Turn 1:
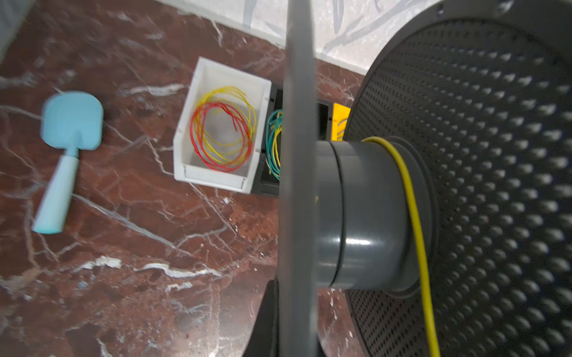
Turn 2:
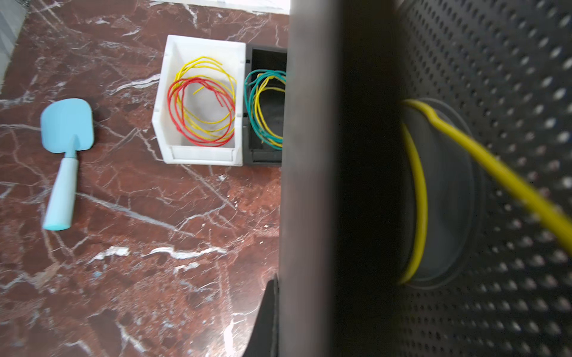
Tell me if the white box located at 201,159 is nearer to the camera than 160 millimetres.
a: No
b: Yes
a
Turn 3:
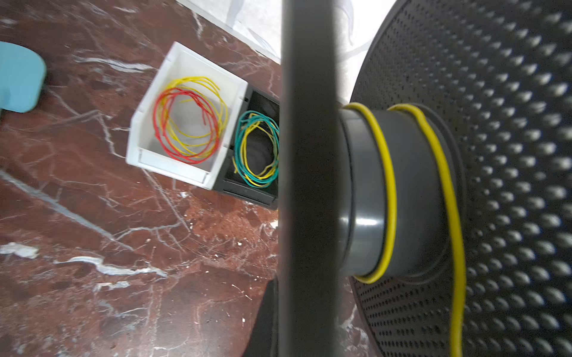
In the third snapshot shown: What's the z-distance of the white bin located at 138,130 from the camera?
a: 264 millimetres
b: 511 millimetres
a
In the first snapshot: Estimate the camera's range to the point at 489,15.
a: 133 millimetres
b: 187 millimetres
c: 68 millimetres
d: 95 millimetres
c
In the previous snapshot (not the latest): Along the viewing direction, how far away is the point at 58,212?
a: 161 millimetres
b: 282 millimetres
b
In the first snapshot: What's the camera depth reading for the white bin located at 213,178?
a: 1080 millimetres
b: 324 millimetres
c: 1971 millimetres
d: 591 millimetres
b
